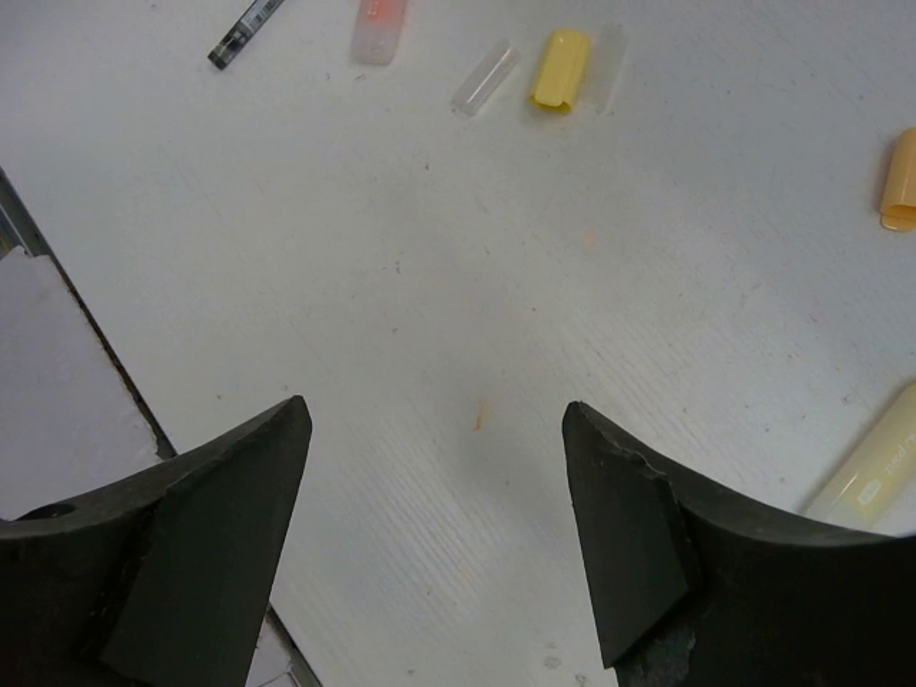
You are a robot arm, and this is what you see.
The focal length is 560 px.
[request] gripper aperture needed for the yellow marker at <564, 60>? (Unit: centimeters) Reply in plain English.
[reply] Maybe 2.2 cm.
